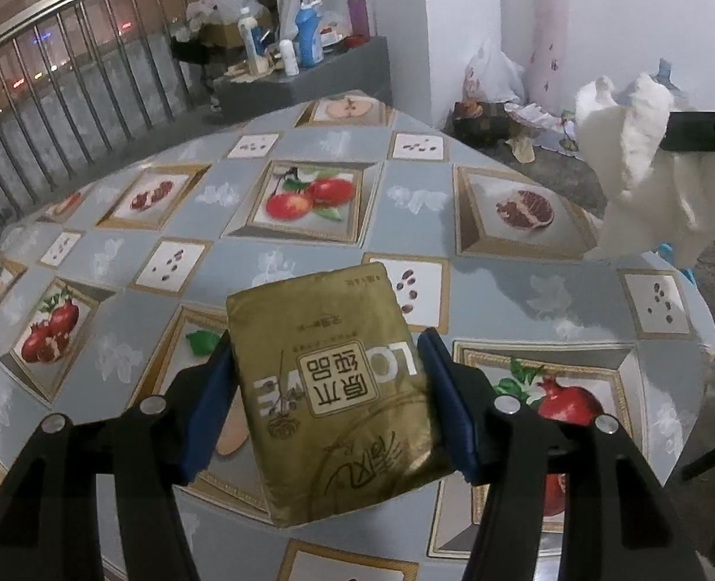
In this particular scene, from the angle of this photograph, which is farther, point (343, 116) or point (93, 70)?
point (93, 70)

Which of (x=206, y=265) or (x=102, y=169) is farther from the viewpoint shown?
(x=102, y=169)

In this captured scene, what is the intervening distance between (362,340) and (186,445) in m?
0.056

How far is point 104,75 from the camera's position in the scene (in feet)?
4.659

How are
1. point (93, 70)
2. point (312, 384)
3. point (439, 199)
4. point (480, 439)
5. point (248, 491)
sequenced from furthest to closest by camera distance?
point (93, 70), point (439, 199), point (248, 491), point (312, 384), point (480, 439)

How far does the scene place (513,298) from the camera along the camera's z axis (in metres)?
0.240

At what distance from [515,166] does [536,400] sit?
3.846ft

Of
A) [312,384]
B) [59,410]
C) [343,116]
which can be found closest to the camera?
[312,384]

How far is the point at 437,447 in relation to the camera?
91mm

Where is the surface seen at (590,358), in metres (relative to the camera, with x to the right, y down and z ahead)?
(0.154, 0.049, 0.198)

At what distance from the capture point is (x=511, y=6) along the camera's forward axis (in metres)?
1.138

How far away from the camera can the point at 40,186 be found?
1.490 metres

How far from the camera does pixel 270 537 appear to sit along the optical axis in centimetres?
15.6

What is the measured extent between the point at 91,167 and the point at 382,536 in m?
2.337

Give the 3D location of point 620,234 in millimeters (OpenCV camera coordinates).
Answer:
(140, -24, 151)

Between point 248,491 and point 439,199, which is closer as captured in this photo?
point 248,491

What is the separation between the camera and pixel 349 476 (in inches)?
3.36

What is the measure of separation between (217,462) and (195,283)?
6.05 inches

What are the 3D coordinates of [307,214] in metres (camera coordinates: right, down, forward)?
(-0.045, -0.070, 0.322)

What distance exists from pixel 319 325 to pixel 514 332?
16.7 cm

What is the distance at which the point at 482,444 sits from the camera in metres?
0.073

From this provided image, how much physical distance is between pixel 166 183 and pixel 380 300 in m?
0.401

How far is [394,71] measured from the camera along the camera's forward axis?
4.131 ft
